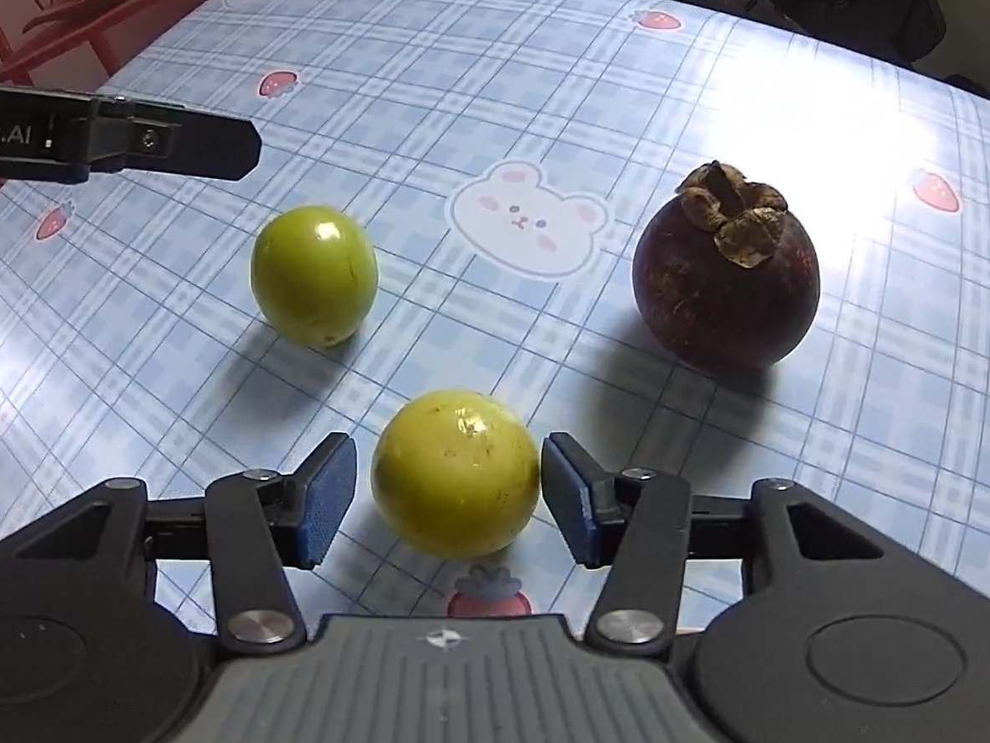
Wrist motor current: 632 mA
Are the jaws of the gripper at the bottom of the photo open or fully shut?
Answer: Open
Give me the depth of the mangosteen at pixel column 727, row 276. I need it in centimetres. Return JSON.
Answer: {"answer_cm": 16.0}
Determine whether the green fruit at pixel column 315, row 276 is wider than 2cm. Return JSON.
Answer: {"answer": true}
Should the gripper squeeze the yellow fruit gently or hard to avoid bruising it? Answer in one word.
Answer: Gently
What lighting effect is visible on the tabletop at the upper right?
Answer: Bright, overexposed glare
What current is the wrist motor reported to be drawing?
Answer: 632 mA
